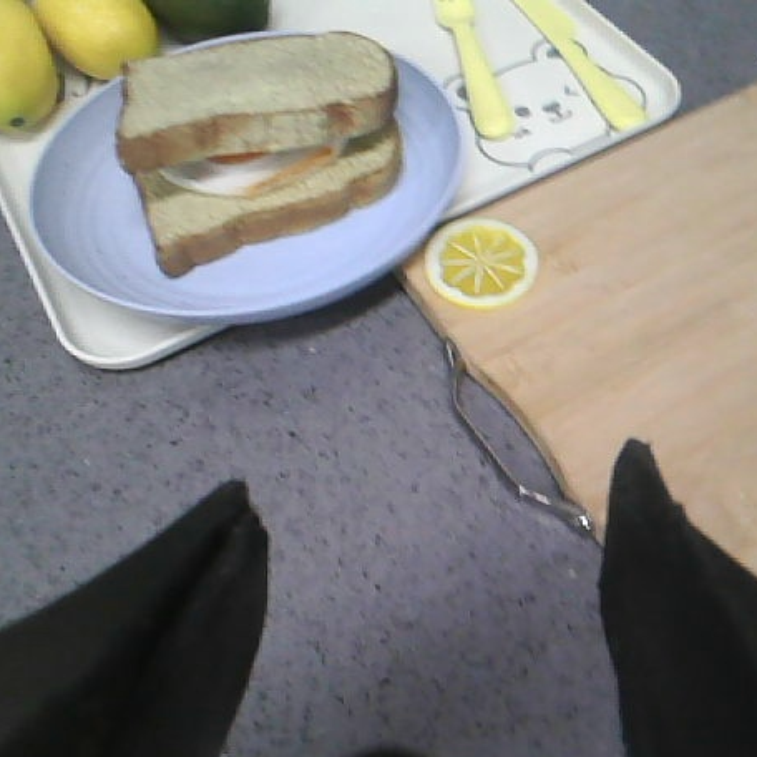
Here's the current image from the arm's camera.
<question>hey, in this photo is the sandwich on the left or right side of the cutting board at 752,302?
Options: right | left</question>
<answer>left</answer>
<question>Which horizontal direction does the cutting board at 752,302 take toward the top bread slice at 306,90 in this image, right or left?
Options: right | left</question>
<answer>left</answer>
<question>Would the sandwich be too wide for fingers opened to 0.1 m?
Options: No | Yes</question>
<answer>Yes</answer>
